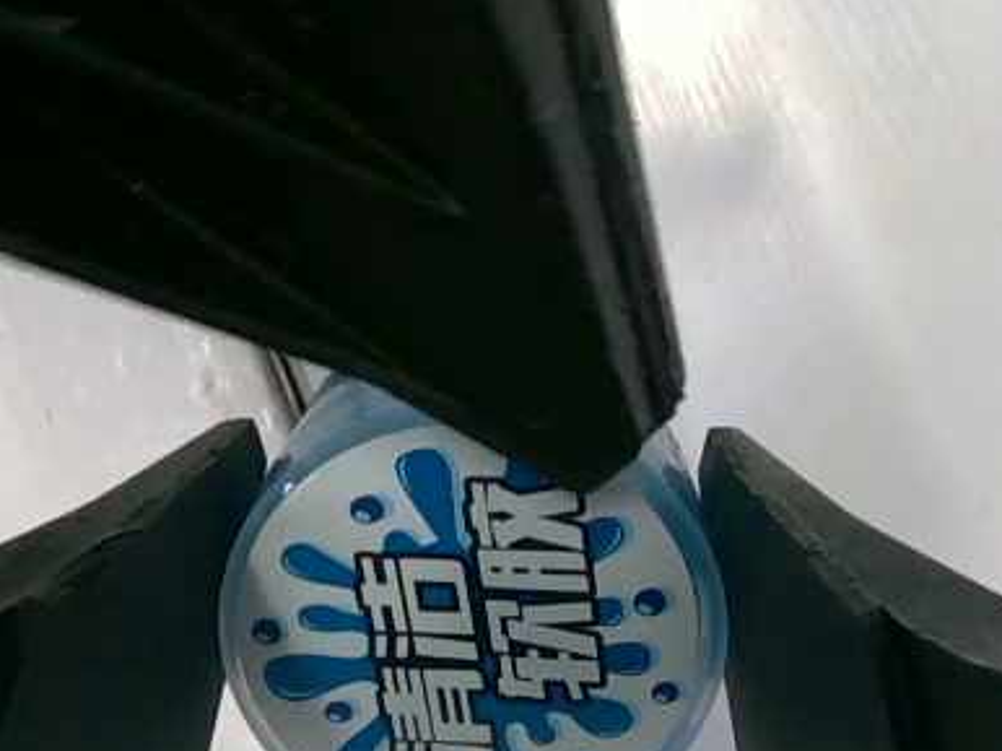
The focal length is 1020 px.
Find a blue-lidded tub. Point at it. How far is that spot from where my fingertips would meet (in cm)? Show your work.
Where the fingertips would meet: at (478, 448), depth ≈ 14.9 cm
Blue-lidded tub: at (476, 650), depth ≈ 12.6 cm
Ahead = object depth − fingertip depth = 12.6 − 14.9 = -2.3 cm
Right of the fingertips ≈ 0.1 cm
Down from the fingertips ≈ 2.2 cm
Distance = √(ahead² + right² + down²) = √((-2.3)² + 0.1² + 2.2²) = 3.2 cm
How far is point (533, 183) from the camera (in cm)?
8.8
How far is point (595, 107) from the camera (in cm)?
9.2
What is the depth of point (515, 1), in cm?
8.0
